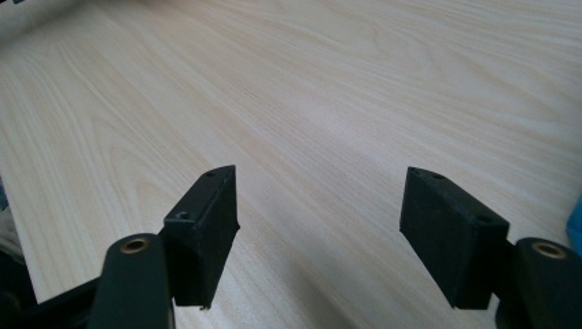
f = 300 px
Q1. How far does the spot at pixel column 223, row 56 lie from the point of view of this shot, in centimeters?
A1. 22.5

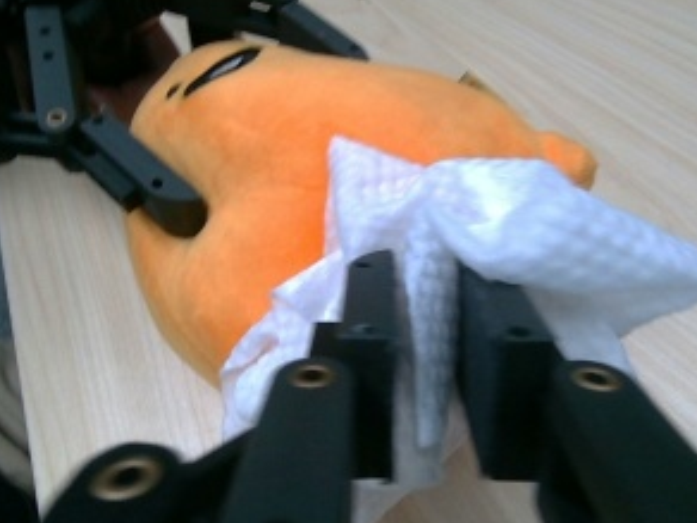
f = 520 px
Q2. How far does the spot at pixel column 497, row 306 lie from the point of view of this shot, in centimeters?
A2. 7.6

